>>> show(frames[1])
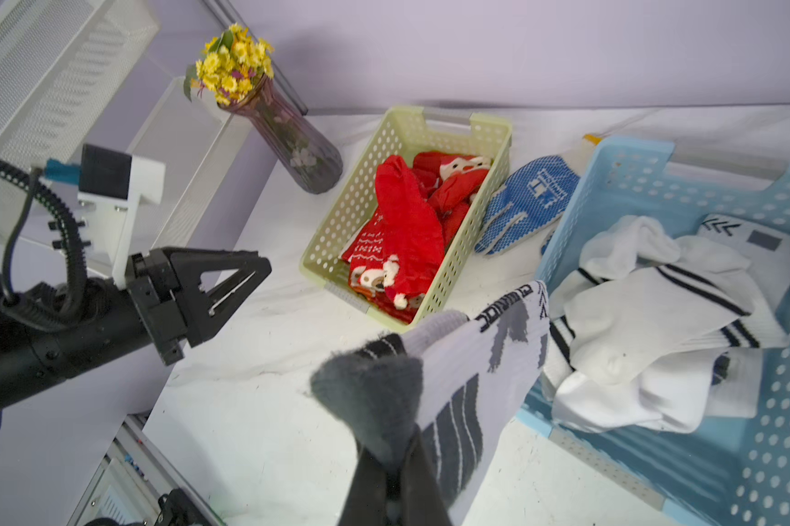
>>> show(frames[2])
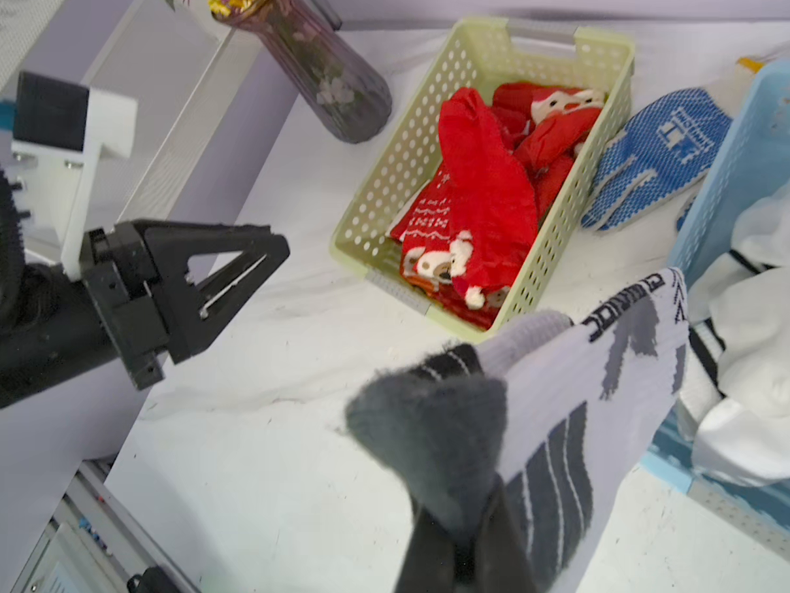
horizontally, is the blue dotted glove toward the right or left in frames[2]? Right
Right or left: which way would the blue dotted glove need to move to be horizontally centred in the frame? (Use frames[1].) Left
